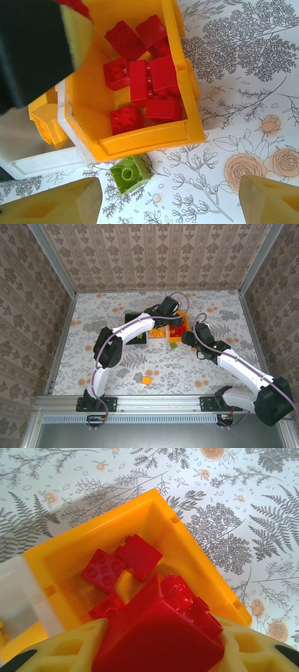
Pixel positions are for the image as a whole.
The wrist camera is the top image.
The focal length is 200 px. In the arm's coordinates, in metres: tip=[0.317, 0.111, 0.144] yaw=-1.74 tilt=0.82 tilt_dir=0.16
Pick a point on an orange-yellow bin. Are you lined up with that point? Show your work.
Orange-yellow bin: at (150, 140)
Where the gripper would land, going straight down: (210, 180)
Gap right in the picture ≈ -0.049 m
Gap up in the picture ≈ 0.039 m
Picture right, in the arm's axes = (cos(yaw), sin(yaw)) = (cos(-1.74), sin(-1.74)) = (-0.168, -0.986)
Picture up, in the arm's axes = (-sin(yaw), cos(yaw)) = (0.986, -0.168)
Move = gap right × picture right + gap up × picture up = -0.049 × (-0.168, -0.986) + 0.039 × (0.986, -0.168) = (0.047, 0.042) m
Target = tip + move = (0.317, 0.111) + (0.047, 0.042) = (0.364, 0.153) m
Length of the move = √(0.047² + 0.042²) = 0.063 m
Lined up (within 0.02 m)? 0.063 ≥ 0.02, so no
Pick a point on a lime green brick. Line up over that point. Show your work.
Lime green brick: at (130, 174)
Where the gripper would land, going straight down: (210, 180)
Gap right in the picture ≈ -0.086 m
Gap up in the picture ≈ 0.008 m
Picture right, in the arm's axes = (cos(yaw), sin(yaw)) = (cos(-1.74), sin(-1.74)) = (-0.168, -0.986)
Picture up, in the arm's axes = (-sin(yaw), cos(yaw)) = (0.986, -0.168)
Move = gap right × picture right + gap up × picture up = -0.086 × (-0.168, -0.986) + 0.008 × (0.986, -0.168) = (0.022, 0.083) m
Target = tip + move = (0.317, 0.111) + (0.022, 0.083) = (0.339, 0.194) m
Length of the move = √(0.022² + 0.083²) = 0.086 m
Lined up already (within 0.02 m)? 0.086 ≥ 0.02, so no
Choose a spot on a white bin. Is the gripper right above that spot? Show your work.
White bin: at (41, 163)
Where the gripper would land, going straight down: (210, 180)
Gap right in the picture ≈ -0.187 m
Gap up in the picture ≈ 0.022 m
Picture right, in the arm's axes = (cos(yaw), sin(yaw)) = (cos(-1.74), sin(-1.74)) = (-0.168, -0.986)
Picture up, in the arm's axes = (-sin(yaw), cos(yaw)) = (0.986, -0.168)
Move = gap right × picture right + gap up × picture up = -0.187 × (-0.168, -0.986) + 0.022 × (0.986, -0.168) = (0.053, 0.181) m
Target = tip + move = (0.317, 0.111) + (0.053, 0.181) = (0.370, 0.292) m
Length of the move = √(0.053² + 0.181²) = 0.189 m
Lined up (within 0.02 m)? 0.189 ≥ 0.02, so no
